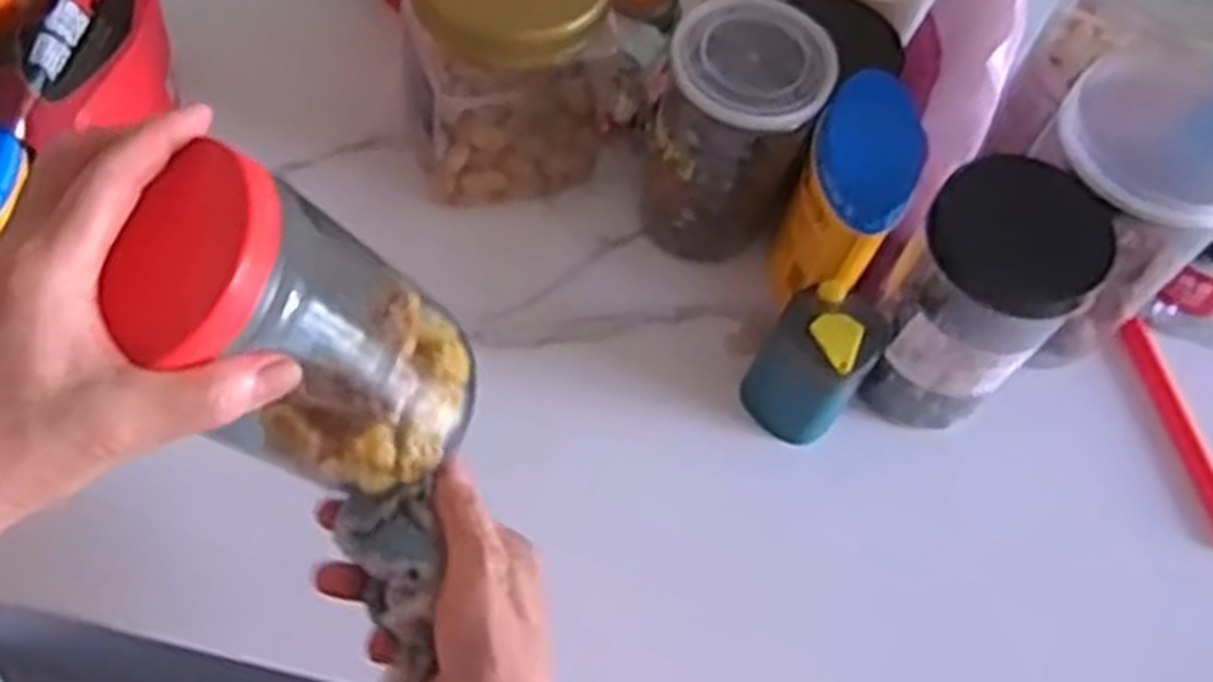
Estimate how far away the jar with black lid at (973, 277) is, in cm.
61.0
